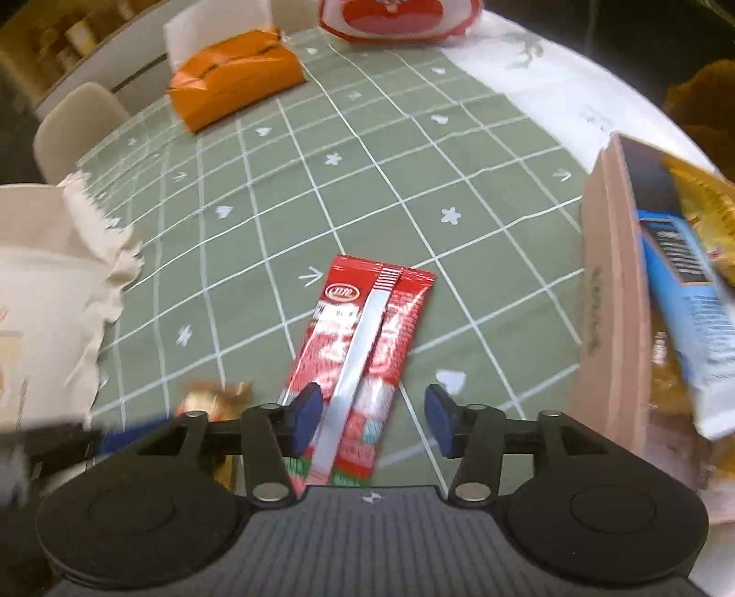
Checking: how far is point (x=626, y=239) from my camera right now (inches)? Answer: Close to 4.7 inches.
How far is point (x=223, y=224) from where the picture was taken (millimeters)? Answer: It's 252 millimeters away.
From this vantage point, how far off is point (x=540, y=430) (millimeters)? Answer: 78 millimeters or so.
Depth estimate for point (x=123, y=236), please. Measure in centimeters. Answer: Looks like 26.4 centimeters.
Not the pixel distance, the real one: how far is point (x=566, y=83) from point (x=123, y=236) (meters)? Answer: 0.477 meters or so.
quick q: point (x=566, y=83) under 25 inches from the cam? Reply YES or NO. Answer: YES.
